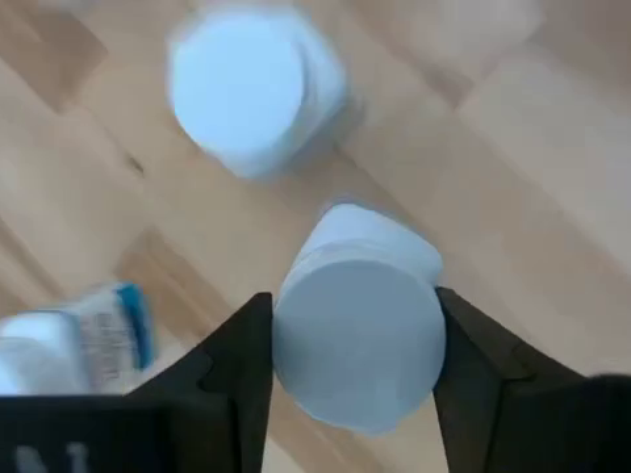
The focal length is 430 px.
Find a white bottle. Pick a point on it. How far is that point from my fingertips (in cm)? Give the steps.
Where the fingertips would meet: pixel (338, 313), depth ≈ 10.9 cm
White bottle: pixel (356, 343), depth ≈ 8.9 cm
Forward = object depth − fingertip depth = 8.9 − 10.9 = -2.0 cm
Right of the fingertips ≈ 0.2 cm
Down from the fingertips ≈ 0.3 cm
Total distance = √(forward² + right² + down²) = √((-2.0)² + 0.2² + 0.3²) = 2.0 cm
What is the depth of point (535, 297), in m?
0.18
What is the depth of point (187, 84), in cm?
11.7
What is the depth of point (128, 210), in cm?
22.5
